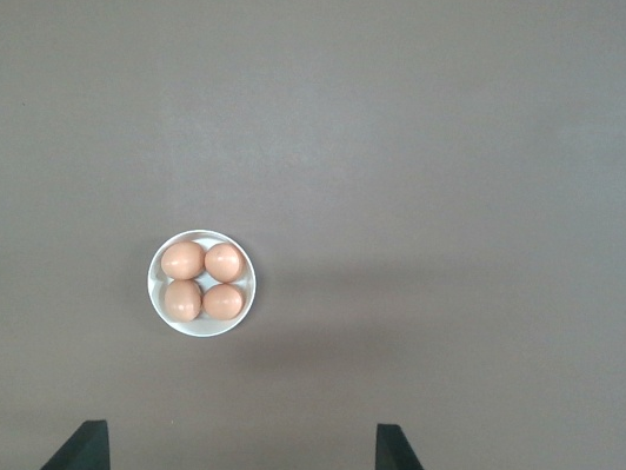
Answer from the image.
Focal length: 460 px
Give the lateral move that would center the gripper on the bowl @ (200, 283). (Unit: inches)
For the bowl @ (200, 283): 2.9 in to the left.
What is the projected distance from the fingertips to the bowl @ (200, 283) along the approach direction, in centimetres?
37.1 cm along the approach axis.
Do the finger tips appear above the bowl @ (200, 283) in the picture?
No.
